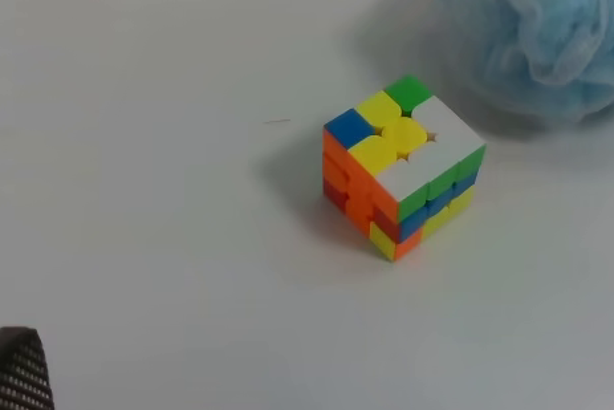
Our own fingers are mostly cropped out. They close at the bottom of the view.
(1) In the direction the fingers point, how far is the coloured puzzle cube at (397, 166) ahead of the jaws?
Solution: Around 16.8 centimetres to go.
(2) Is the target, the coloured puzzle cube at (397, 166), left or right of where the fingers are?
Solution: Right for the coloured puzzle cube at (397, 166).
